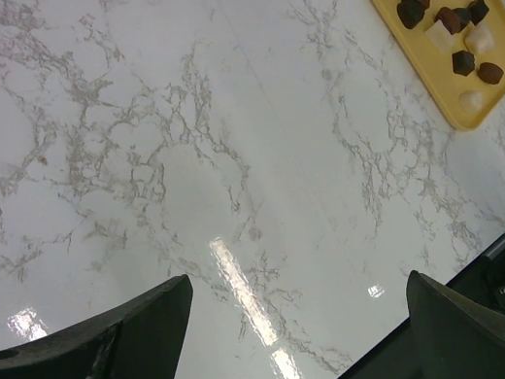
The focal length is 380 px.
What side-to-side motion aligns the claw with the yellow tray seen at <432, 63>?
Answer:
17.2 cm right
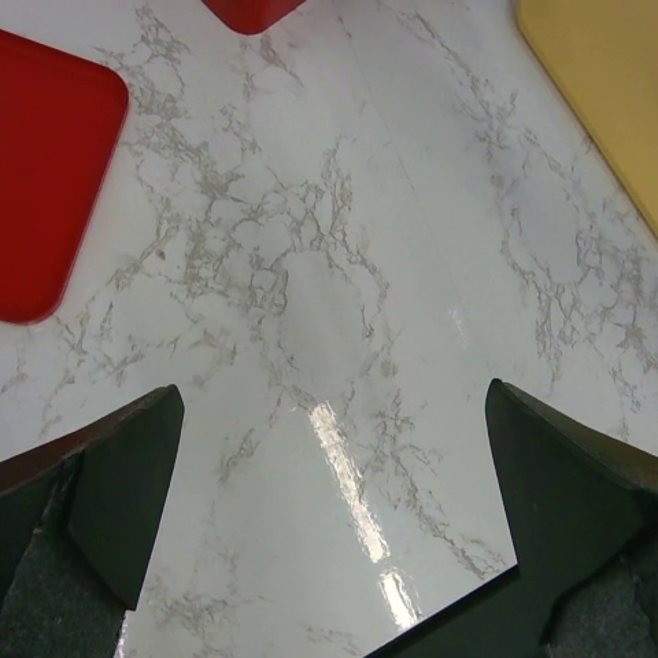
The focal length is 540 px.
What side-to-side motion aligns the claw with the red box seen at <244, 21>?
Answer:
6.6 cm left
